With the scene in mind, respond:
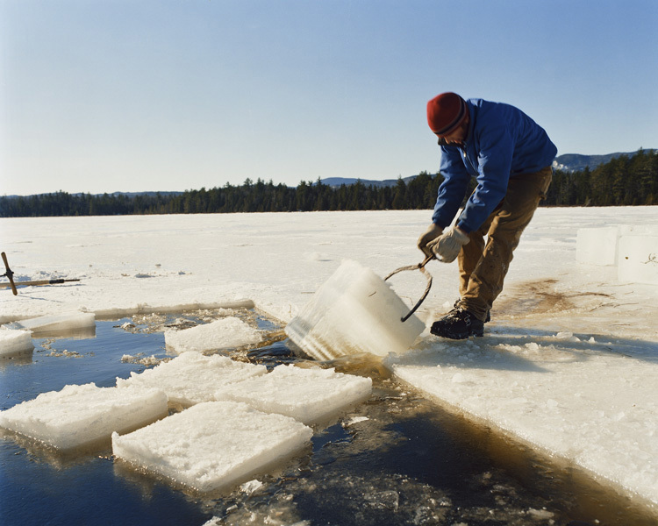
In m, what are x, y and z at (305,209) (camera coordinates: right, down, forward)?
(-3.55, -8.25, 72.19)

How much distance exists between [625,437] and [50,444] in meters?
2.35

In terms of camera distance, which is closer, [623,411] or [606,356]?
[623,411]

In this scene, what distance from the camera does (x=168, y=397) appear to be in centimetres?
242

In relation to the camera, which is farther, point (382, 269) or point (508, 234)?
point (382, 269)

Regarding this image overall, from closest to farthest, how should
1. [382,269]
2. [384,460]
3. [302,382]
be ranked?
1. [384,460]
2. [302,382]
3. [382,269]

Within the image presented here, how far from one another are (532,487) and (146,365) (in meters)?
2.36

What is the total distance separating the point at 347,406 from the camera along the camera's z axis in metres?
2.34

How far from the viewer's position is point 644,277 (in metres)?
5.55

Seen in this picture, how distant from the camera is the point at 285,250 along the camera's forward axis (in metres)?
11.0

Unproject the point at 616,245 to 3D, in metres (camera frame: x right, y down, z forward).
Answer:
(4.44, -0.26, 7.30)

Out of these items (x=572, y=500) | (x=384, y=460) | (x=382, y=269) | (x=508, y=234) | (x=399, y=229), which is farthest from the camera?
(x=399, y=229)

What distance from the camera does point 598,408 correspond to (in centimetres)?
208

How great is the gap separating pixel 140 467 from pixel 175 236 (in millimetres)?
16917

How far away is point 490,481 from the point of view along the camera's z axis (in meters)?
1.66

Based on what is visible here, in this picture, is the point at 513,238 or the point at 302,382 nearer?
the point at 302,382

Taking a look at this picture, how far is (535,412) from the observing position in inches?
81.5

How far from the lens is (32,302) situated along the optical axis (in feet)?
16.6

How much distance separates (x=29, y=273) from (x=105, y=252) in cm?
378

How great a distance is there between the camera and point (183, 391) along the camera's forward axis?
8.00ft

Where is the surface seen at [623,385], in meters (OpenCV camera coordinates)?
(1.45, 0.60, 2.33)

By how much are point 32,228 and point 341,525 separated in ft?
110

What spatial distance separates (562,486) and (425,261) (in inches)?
64.4
